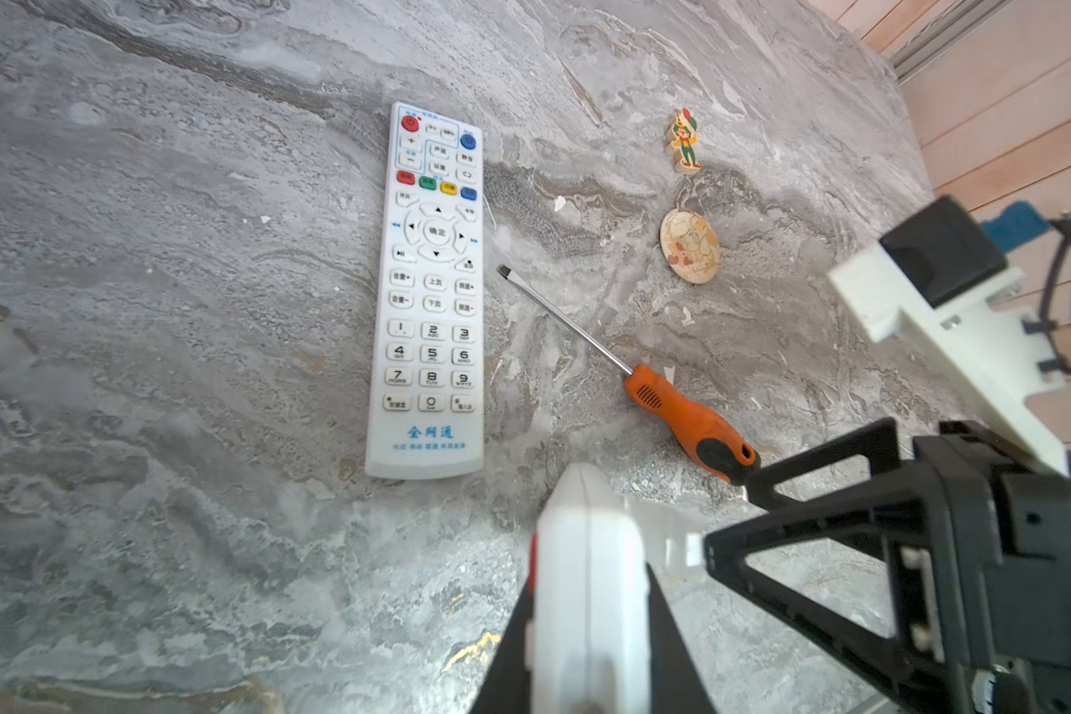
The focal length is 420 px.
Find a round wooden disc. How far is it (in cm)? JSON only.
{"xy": [689, 238], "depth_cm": 32.1}
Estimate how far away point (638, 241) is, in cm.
30.4
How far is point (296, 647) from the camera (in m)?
0.164
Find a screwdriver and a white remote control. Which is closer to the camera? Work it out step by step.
Screwdriver: pixel (714, 443), depth ≈ 25.5 cm
White remote control: pixel (426, 376), depth ≈ 18.9 cm
Comparison: 18.9 < 25.5
Closer to the camera: white remote control
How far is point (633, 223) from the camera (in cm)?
30.7
